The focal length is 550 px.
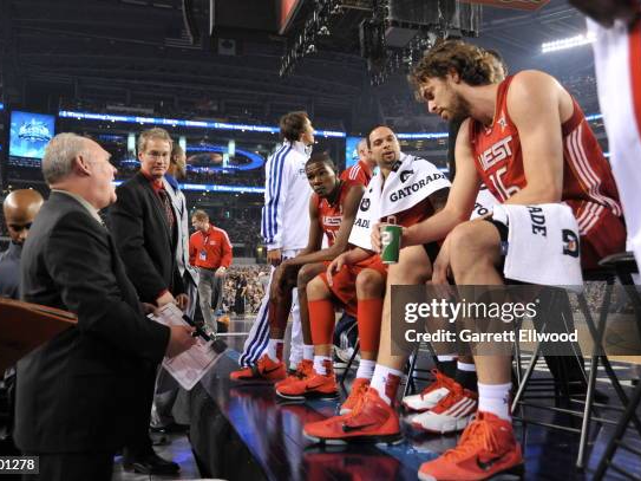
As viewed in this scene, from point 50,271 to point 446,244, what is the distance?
1221 mm

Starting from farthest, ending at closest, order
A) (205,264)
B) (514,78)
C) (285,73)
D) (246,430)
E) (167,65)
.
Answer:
(167,65) → (285,73) → (205,264) → (246,430) → (514,78)

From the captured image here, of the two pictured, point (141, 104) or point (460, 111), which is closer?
point (460, 111)

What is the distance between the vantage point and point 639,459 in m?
1.77

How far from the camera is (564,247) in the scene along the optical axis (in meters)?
1.40

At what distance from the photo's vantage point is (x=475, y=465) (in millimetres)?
1415

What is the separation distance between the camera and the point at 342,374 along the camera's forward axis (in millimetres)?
3809

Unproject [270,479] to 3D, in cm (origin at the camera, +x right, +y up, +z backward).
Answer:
(-15, -73, -168)

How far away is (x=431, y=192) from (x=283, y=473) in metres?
1.44

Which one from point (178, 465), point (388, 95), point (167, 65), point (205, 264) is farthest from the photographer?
point (388, 95)

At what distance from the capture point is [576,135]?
5.74 ft

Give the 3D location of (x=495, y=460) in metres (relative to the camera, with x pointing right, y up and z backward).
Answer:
(0.46, -0.57, -1.43)

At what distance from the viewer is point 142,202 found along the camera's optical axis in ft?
9.39

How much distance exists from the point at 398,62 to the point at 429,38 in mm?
1591

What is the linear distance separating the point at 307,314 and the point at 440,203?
111cm

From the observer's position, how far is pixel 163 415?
3.47m

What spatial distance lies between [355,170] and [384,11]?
3539mm

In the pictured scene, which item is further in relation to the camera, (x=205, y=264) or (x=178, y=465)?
(x=205, y=264)

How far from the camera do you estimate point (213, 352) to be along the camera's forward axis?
196cm

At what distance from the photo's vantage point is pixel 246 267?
65.6ft

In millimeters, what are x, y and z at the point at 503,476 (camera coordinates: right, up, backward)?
(497, -642, -1491)

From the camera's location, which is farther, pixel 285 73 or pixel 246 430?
pixel 285 73

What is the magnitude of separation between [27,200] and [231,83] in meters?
24.4
